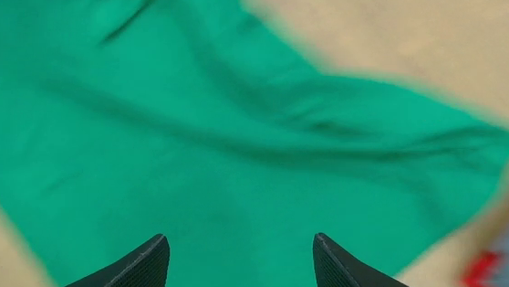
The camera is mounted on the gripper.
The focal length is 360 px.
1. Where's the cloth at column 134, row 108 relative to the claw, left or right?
left
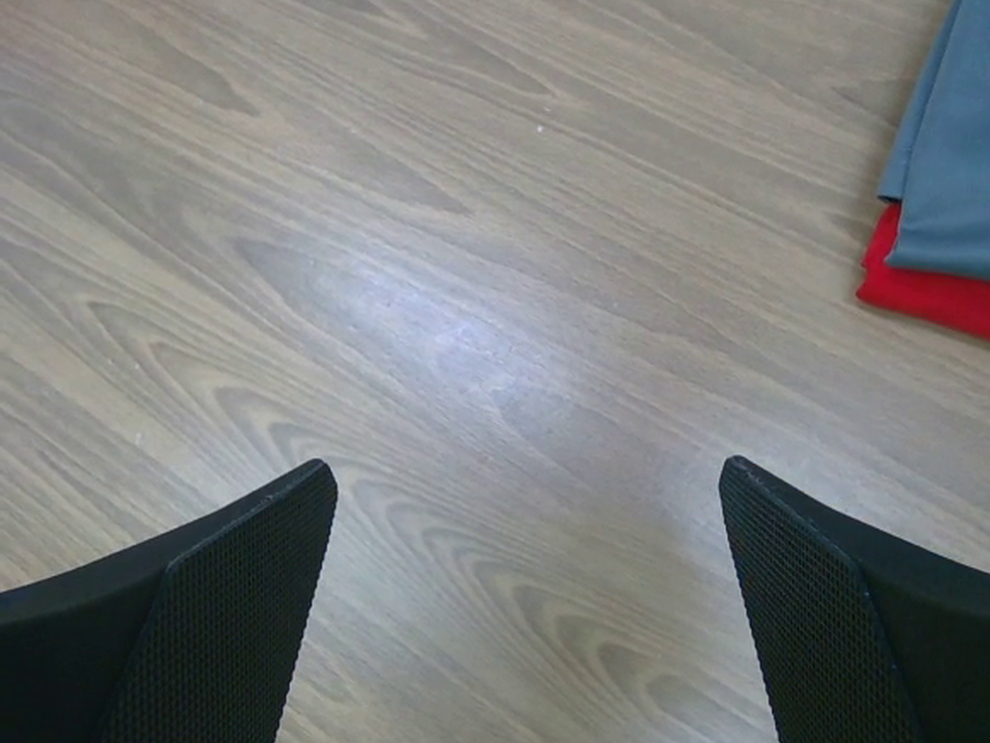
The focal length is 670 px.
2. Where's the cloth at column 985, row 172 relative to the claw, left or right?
right
